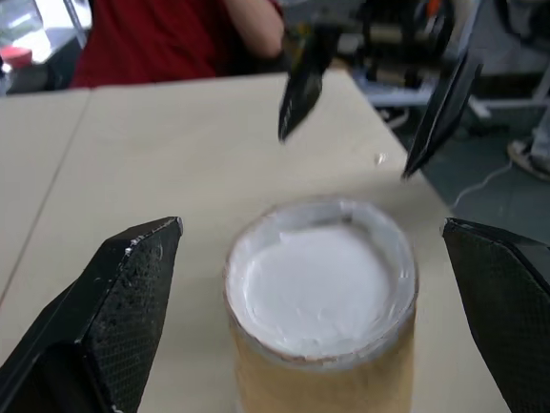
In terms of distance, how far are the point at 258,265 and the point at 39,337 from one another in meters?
0.068

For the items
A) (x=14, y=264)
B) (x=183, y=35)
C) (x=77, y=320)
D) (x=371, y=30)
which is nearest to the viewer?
(x=77, y=320)

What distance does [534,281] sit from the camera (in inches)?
2.59

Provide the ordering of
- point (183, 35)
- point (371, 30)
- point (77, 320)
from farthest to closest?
point (183, 35) → point (371, 30) → point (77, 320)

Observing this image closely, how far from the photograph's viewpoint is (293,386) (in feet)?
0.343

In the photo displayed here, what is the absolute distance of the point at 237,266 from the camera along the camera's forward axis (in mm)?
116

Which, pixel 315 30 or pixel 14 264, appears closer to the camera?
pixel 315 30

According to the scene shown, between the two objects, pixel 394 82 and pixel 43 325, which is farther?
pixel 394 82

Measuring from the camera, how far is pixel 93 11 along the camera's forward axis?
834mm

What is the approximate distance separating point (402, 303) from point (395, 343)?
0.011 meters

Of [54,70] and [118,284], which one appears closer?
[118,284]

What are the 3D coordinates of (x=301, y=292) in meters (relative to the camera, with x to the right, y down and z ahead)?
(0.008, 0.025, 0.109)

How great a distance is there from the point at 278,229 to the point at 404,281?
42mm

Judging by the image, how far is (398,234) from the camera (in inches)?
4.53

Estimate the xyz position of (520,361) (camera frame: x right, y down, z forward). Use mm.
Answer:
(45, 28, 68)

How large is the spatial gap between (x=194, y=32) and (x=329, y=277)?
847 mm

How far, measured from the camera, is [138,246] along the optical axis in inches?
2.94

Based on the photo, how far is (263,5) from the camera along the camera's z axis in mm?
788

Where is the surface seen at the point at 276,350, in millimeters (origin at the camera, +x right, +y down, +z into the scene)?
(0, 37, 97)

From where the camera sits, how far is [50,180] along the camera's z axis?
396mm

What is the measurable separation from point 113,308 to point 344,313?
0.202ft

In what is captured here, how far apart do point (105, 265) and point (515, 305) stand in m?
0.076

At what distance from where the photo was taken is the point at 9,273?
1.001 ft
